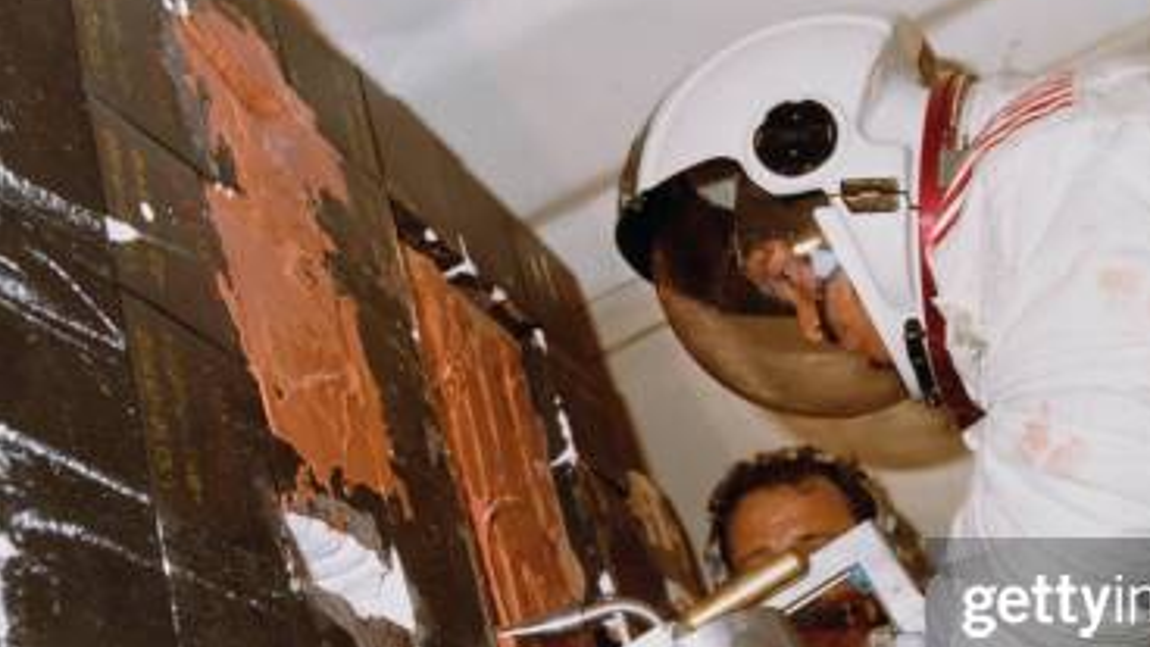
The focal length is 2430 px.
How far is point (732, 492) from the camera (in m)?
2.783
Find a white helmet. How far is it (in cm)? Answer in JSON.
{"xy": [792, 204], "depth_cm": 215.4}
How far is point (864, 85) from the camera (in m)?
2.112
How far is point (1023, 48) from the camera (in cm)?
262.2
